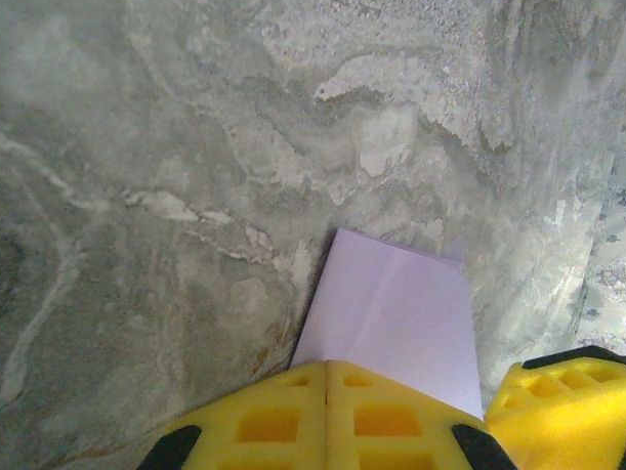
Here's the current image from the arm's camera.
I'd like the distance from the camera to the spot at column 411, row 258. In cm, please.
10.8 centimetres.
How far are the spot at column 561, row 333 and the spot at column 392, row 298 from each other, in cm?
45.3 centimetres.
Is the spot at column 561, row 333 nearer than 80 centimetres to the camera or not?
Yes.
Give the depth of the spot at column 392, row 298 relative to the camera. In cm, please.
10.4 centimetres.
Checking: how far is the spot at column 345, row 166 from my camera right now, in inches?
3.3 inches.
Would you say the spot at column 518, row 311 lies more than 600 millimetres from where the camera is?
No.
